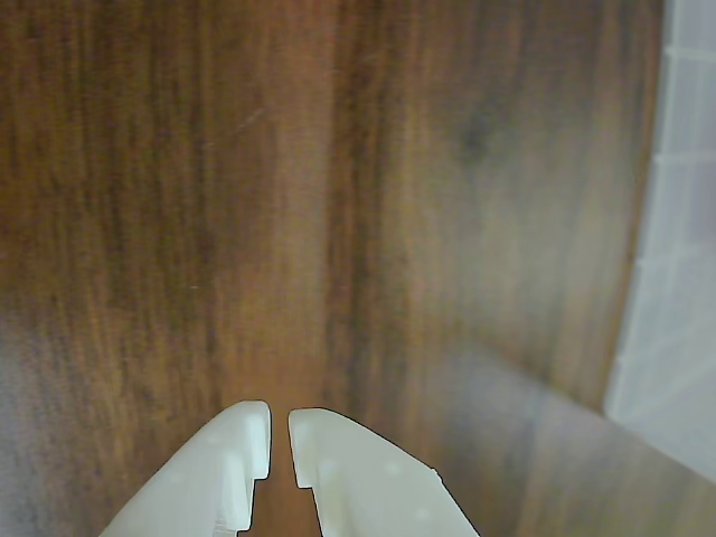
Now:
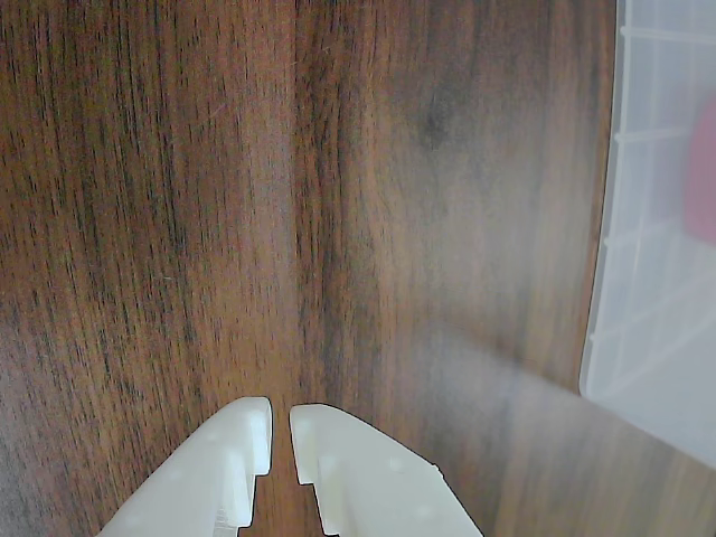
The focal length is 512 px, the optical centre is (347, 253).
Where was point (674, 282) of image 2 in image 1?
out of view
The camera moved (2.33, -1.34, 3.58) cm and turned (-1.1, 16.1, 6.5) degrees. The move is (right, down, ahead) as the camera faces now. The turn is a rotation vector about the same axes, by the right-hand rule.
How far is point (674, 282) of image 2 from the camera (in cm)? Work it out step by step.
Match in image 1: out of view, so can't triangulate
Depth ≈ 26.3 cm
